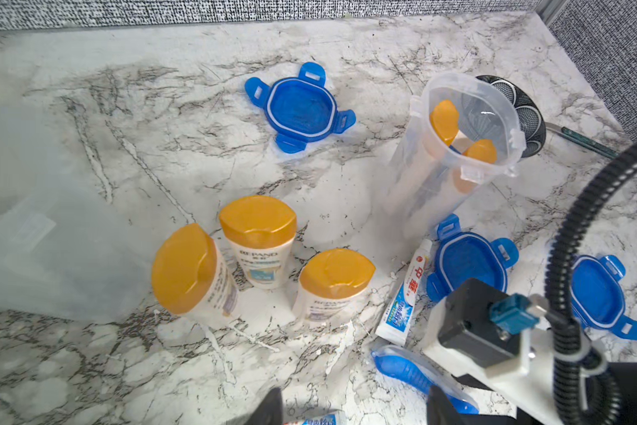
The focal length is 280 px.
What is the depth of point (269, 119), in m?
0.302
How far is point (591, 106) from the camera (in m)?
0.483
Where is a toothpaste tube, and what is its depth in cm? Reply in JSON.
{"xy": [397, 319], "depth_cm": 26.0}
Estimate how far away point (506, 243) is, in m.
0.317
